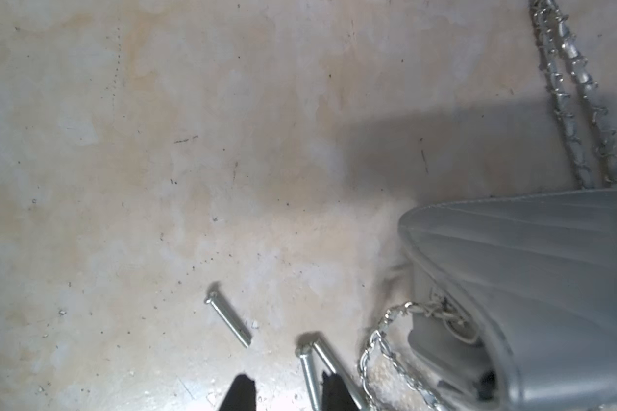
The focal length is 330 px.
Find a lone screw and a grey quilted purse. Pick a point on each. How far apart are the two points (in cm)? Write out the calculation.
Lone screw: at (229, 320), depth ≈ 17.1 cm
Grey quilted purse: at (583, 294), depth ≈ 9.3 cm
Gap in the image plane ≈ 11.4 cm
Depth gap = 17.1 - 9.3 = 7.8 cm
Total distance = √(gap in the image plane² + depth gap²) = √(11.4² + 7.8²) = 13.8 cm
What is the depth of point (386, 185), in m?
0.172
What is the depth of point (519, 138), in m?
0.172
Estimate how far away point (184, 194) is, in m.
0.172
